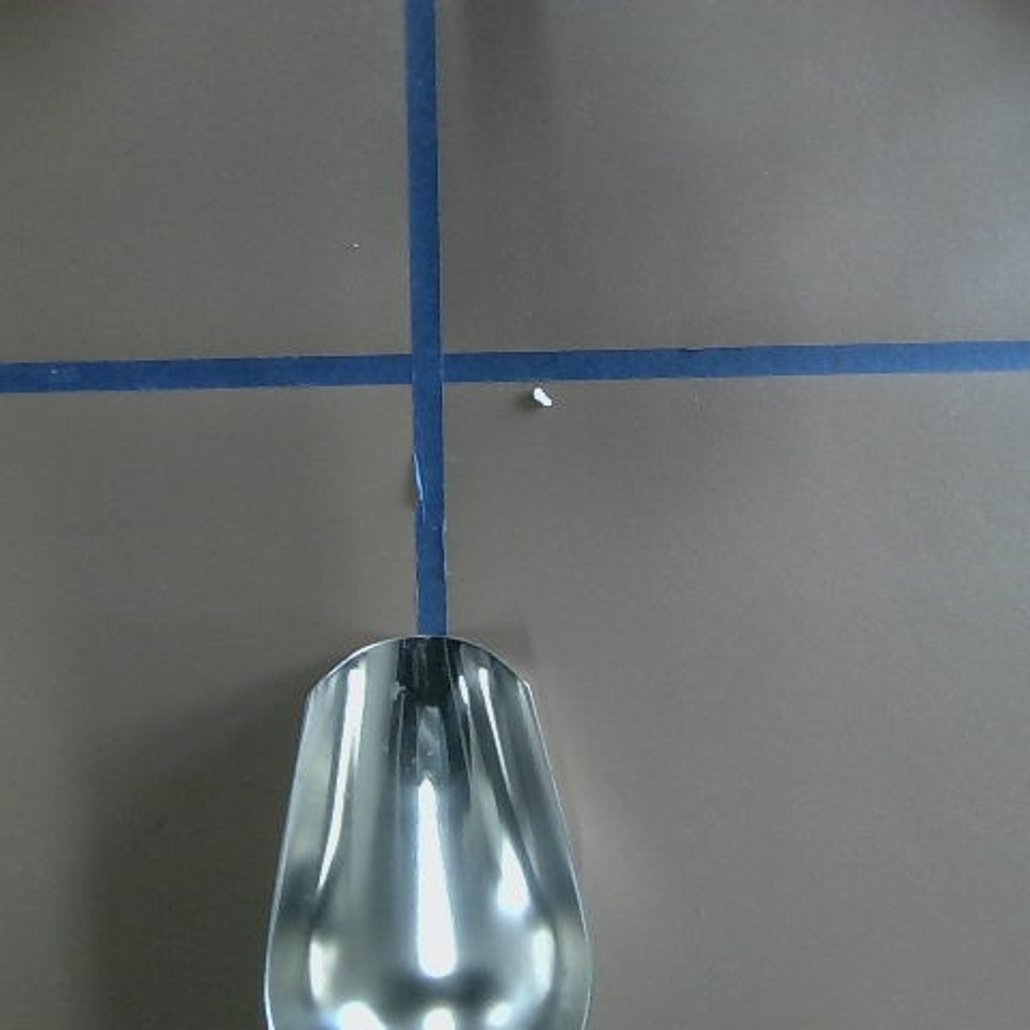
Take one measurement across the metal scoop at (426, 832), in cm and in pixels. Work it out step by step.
Real span ~ 8.8 cm
Opposite edges: (284, 832), (567, 832)
Span in the image = 567 - 284 = 283 px
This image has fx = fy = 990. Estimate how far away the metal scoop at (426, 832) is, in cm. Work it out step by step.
Depth = focal length * real span / span in the image = 990 * 8.8 / 283 = 30.8 cm
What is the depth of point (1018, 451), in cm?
33.3
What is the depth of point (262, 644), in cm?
32.9
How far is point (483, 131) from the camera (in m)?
0.33
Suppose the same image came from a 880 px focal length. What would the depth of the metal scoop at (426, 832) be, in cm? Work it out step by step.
Depth = focal length * real span / span in the image = 880 * 8.8 / 283 = 27.4 cm
